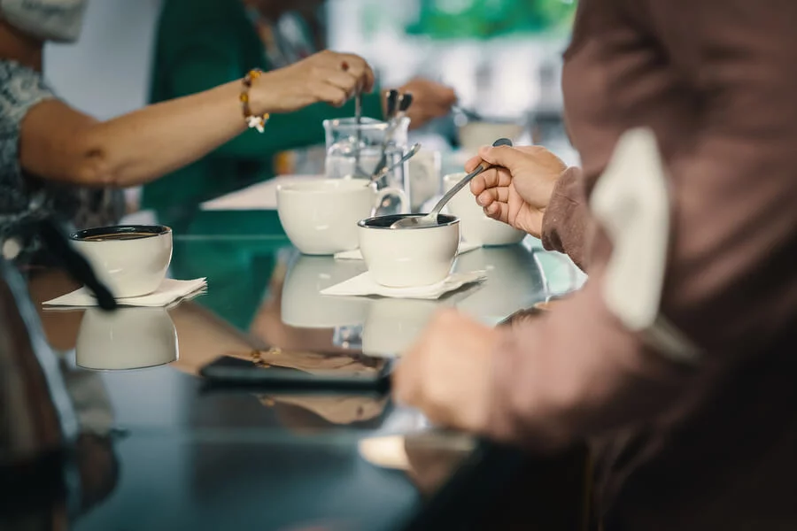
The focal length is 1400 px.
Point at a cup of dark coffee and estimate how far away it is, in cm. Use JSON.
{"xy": [127, 257], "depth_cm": 121.1}
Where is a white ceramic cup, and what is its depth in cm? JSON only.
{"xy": [328, 211], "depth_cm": 143.5}
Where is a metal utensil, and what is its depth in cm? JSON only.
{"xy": [446, 197], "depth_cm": 130.9}
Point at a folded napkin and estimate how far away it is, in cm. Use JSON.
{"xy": [404, 292], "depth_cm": 124.1}
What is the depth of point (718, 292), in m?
0.83
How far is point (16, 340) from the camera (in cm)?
95.2
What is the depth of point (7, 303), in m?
0.96
